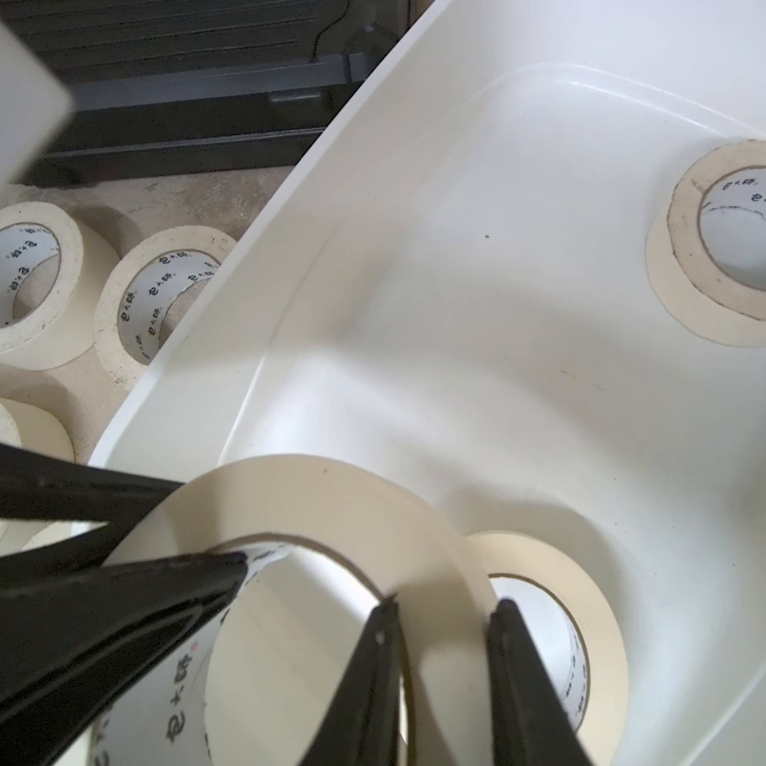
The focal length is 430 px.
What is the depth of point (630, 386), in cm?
27.5
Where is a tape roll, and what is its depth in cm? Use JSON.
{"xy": [30, 248], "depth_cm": 33.9}
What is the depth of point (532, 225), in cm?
31.2
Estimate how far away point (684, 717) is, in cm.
21.6
